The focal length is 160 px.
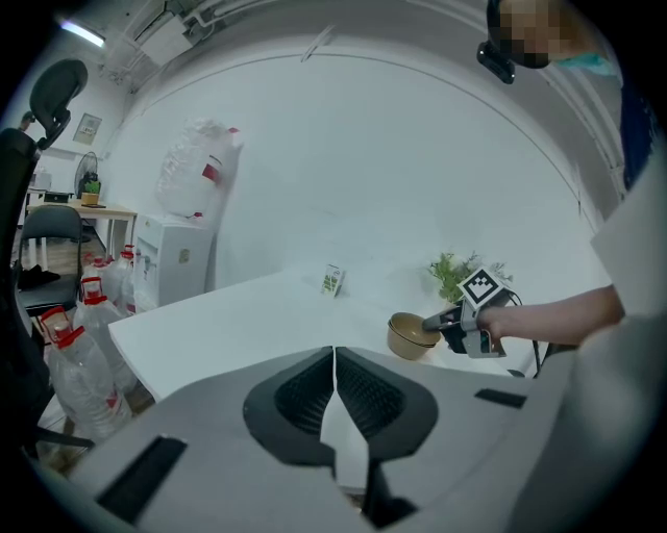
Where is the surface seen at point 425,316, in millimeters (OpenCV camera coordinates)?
(416, 219, 632)

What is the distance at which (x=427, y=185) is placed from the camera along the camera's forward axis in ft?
1.897

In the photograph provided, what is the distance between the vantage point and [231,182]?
66.7 cm

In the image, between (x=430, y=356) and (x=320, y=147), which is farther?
(x=320, y=147)

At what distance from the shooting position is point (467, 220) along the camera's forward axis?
0.572 m

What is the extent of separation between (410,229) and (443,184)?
0.903 ft

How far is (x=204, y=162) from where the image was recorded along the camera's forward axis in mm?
501

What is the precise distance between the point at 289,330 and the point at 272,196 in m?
0.609

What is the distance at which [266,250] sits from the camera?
2.225ft

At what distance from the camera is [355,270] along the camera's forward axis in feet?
2.117

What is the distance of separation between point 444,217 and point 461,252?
17.6 centimetres

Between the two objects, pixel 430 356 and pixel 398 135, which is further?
pixel 398 135

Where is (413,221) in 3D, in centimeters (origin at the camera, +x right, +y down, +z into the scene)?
(33.4, -19.8, 60.1)

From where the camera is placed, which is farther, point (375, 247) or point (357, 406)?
point (375, 247)

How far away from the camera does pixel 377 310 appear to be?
1.889 feet

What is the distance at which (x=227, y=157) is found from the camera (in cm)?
62.4

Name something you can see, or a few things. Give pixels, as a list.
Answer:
- bowl (412, 336)

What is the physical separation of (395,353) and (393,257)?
16.19 inches
